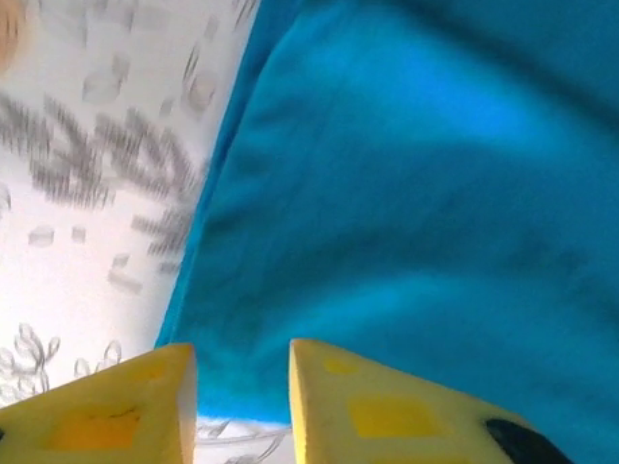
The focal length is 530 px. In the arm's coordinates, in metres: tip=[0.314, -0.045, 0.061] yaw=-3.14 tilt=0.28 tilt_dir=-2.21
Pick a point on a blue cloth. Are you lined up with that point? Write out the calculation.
Blue cloth: at (432, 201)
Spot straight below the gripper: (212, 270)
Error right in the image ≈ 0.059 m
Error up in the image ≈ 0.016 m
Image right, in the arm's axes = (cos(yaw), sin(yaw)) = (cos(-3.14), sin(-3.14)) = (-1.000, -0.002)
Image up, in the arm's axes = (-sin(yaw), cos(yaw)) = (0.002, -1.000)
Move = error right × image right + error up × image up = 0.059 × (-1.000, -0.002) + 0.016 × (0.002, -1.000) = (-0.059, -0.016) m
Target = tip + move = (0.314, -0.045) + (-0.059, -0.016) = (0.255, -0.061) m
Distance to move = √((-0.059)² + (-0.016)²) = 0.061 m
Lined up (within 0.02 m)? 0.061 ≥ 0.02, so no
